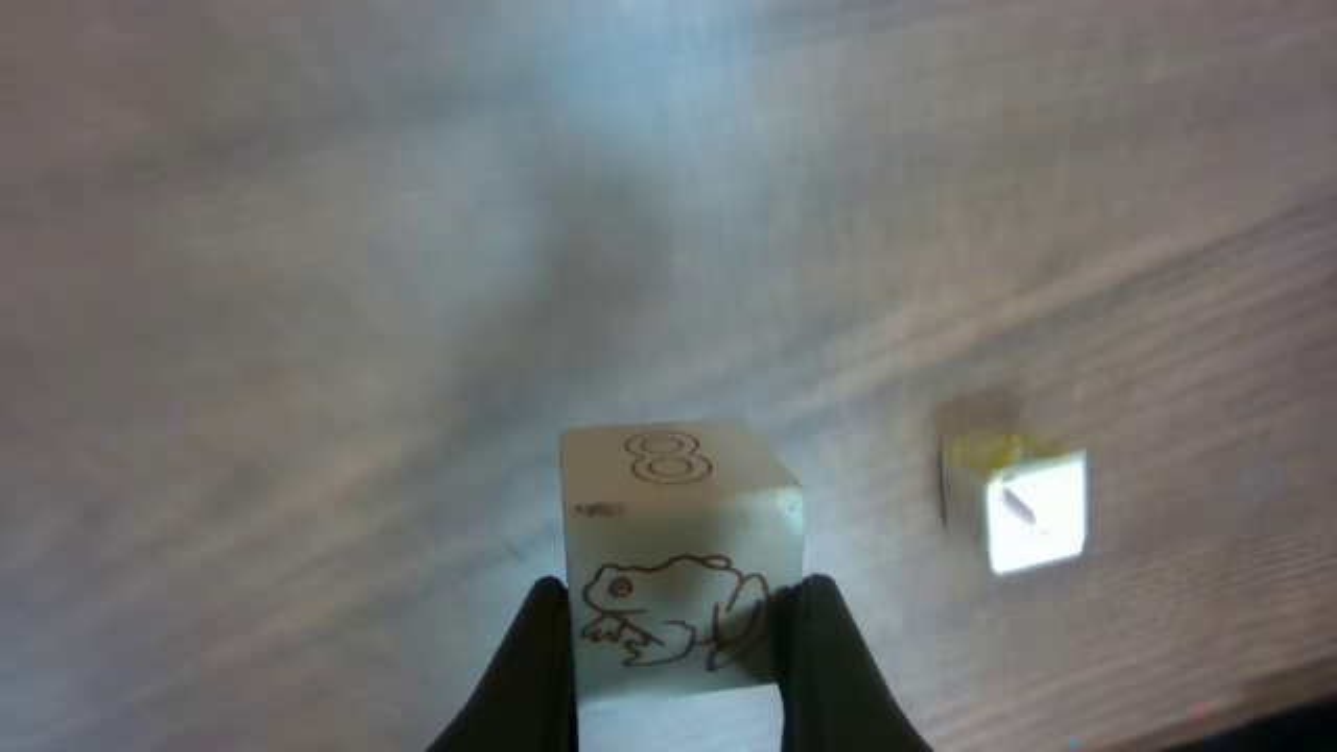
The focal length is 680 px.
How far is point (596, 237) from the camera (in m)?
0.195
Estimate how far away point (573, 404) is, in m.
0.207
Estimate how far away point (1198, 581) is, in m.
0.249
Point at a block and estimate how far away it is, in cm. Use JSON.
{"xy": [679, 489], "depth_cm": 9.3}
